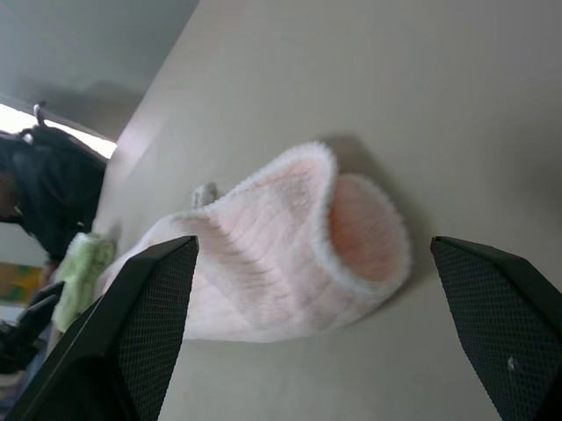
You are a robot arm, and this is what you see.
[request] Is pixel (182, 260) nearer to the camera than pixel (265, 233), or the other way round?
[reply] pixel (182, 260)
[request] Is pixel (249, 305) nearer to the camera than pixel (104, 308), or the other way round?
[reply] pixel (104, 308)
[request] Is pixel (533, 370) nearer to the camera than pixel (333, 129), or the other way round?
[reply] pixel (533, 370)
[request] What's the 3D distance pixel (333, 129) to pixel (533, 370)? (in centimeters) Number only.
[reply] 14.6
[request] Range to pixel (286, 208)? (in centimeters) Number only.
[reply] 18.5
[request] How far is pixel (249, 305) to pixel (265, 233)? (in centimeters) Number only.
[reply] 4.2
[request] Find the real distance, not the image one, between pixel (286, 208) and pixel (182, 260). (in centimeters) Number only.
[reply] 10.2
